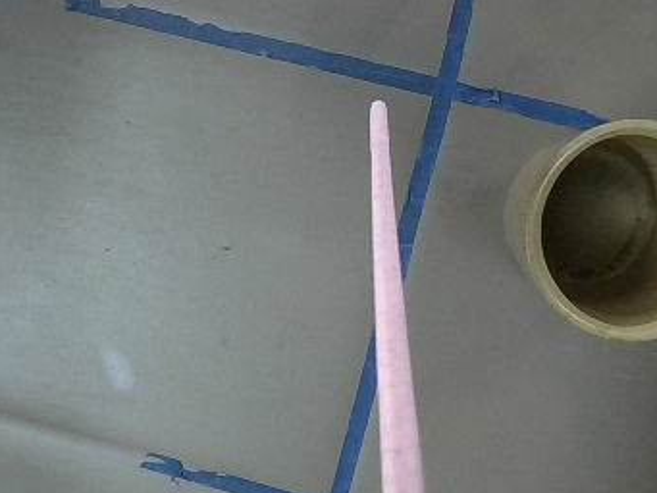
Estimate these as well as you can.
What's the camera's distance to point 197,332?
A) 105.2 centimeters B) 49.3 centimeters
B)
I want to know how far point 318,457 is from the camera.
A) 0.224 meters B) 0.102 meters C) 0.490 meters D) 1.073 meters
C)
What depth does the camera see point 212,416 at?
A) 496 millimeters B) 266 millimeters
A)
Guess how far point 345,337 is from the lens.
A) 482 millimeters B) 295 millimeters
A)
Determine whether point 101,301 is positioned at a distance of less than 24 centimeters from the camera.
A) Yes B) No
B)
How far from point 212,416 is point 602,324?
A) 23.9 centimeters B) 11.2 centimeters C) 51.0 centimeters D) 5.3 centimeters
A)
